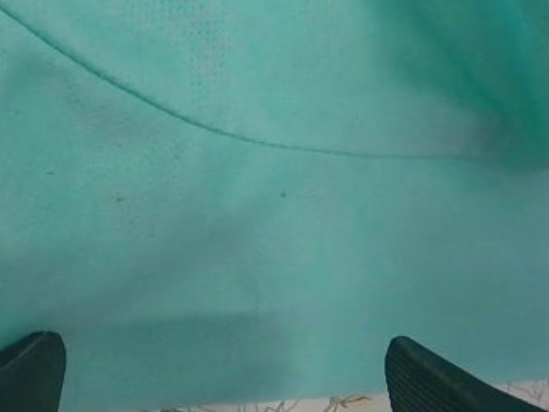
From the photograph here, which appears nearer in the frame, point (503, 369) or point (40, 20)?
point (40, 20)

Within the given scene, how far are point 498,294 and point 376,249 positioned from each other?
63 mm

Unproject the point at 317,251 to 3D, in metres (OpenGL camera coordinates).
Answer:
(0.012, -0.013, -0.181)

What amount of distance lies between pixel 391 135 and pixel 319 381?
0.075m

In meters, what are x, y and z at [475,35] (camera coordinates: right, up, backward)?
(0.052, 0.044, -0.177)

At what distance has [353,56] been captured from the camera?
175 mm

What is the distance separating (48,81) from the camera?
0.422ft

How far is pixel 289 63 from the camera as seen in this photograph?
0.165m

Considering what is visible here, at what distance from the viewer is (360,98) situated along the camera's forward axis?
7.04 inches

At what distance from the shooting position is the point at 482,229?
219 millimetres

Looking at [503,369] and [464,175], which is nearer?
[464,175]

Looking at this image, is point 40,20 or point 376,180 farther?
point 376,180

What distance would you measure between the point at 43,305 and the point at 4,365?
2.7 cm

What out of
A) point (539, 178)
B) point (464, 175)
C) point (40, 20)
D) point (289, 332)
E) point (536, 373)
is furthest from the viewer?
point (536, 373)

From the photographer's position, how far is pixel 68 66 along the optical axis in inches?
5.12

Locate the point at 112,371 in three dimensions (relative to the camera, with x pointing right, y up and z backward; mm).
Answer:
(-40, -41, -156)

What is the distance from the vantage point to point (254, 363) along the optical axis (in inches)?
7.02

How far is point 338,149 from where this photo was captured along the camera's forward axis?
0.178 metres

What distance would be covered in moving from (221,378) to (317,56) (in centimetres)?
8.8

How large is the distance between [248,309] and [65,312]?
0.164 ft

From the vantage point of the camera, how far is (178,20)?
14.4 centimetres

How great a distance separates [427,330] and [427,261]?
0.025 meters

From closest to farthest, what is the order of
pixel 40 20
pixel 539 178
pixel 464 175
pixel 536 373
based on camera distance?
pixel 40 20 < pixel 464 175 < pixel 539 178 < pixel 536 373
